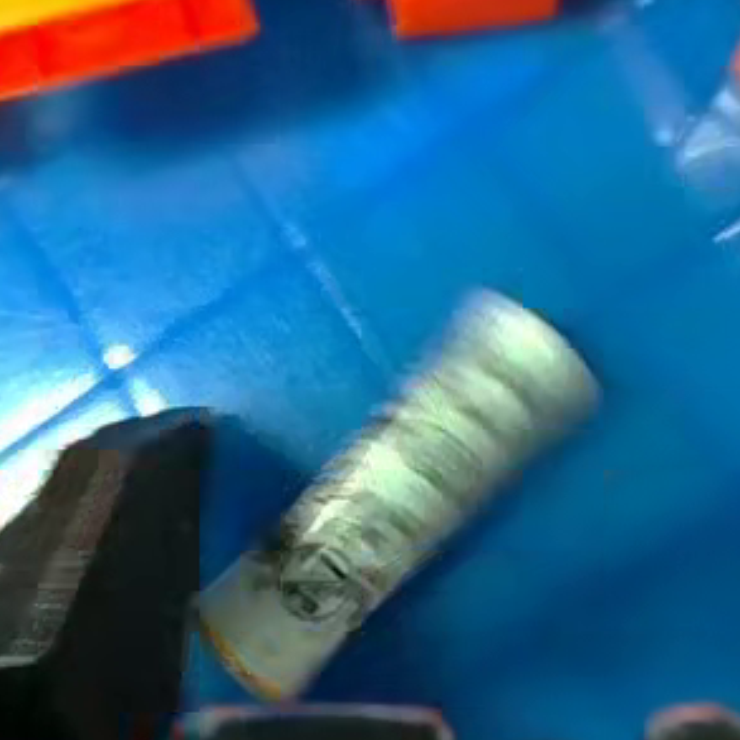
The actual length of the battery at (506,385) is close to 5 centimetres.
